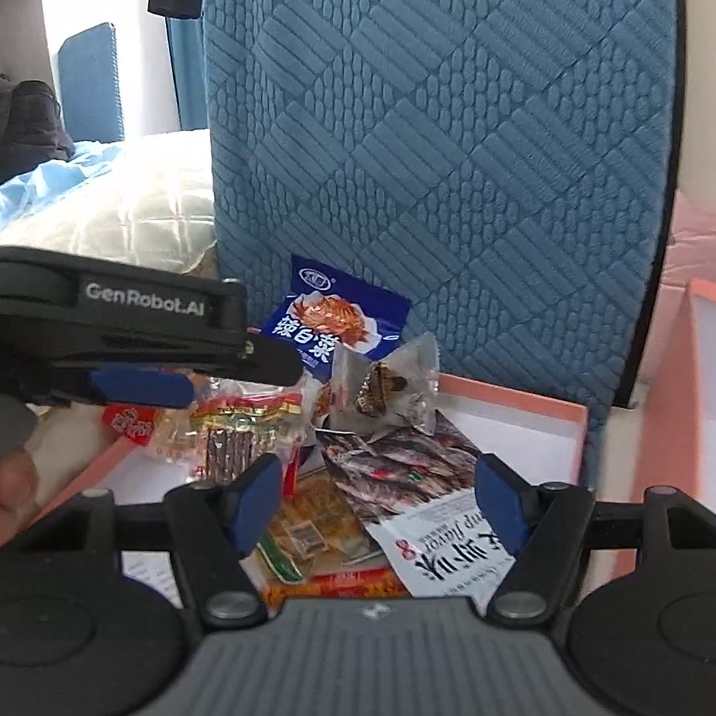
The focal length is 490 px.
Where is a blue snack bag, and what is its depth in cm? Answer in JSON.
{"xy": [328, 308], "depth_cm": 44.0}
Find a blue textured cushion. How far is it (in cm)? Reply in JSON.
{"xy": [445, 120], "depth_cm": 31.1}
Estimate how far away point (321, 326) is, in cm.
43.1
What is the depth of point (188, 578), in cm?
6.1
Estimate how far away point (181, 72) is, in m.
2.04
